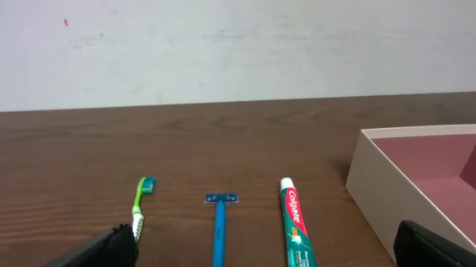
To slide the toothbrush located at (137,221) to the horizontal centre of the photo, which way should it move, left or right? right
Would a robot be mistaken if it reported that the toothbrush located at (137,221) appears right of the razor located at (216,232) in the camera image? yes
